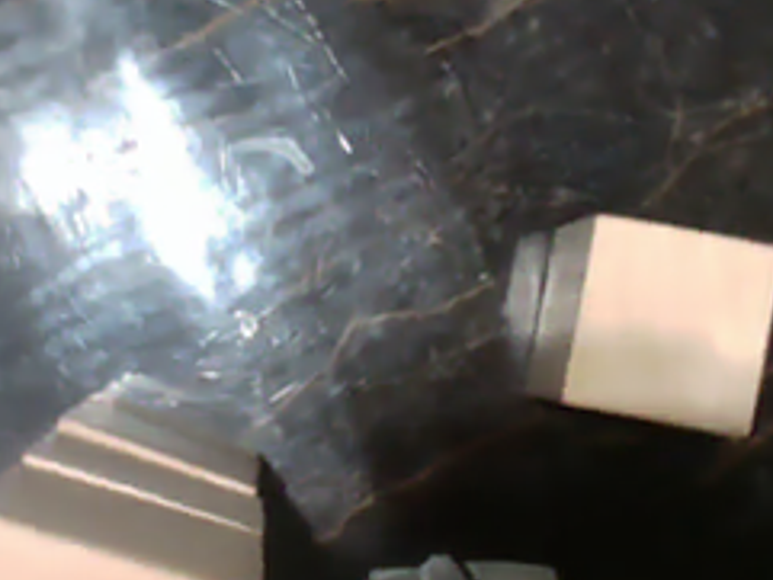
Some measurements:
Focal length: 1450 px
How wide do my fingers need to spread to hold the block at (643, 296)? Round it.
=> 5 cm
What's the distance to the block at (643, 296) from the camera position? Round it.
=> 38 cm
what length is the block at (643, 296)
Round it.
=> 8 cm
